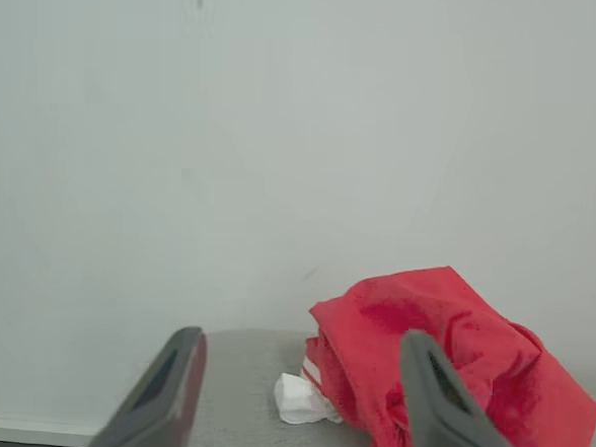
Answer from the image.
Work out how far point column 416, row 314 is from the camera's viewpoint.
Point column 416, row 314 is at a depth of 322 millimeters.
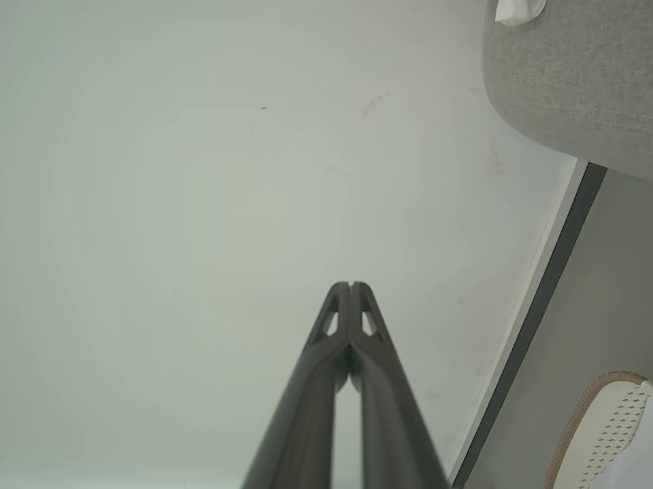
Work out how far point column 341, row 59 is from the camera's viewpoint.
Point column 341, row 59 is at a depth of 500 millimeters.
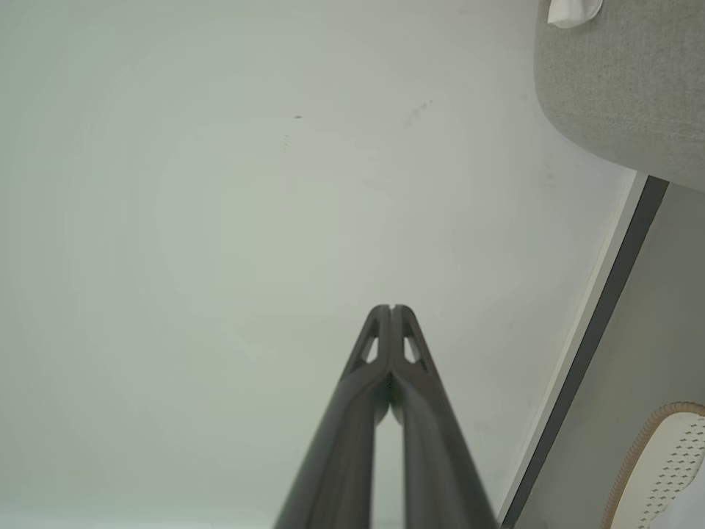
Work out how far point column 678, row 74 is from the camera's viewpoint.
Point column 678, row 74 is at a depth of 177 millimeters.
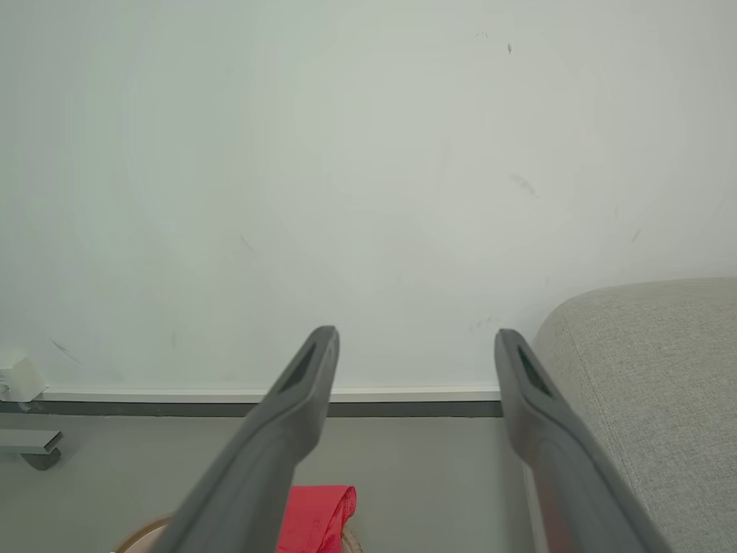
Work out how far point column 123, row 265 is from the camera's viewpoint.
Point column 123, row 265 is at a depth of 738 millimeters.
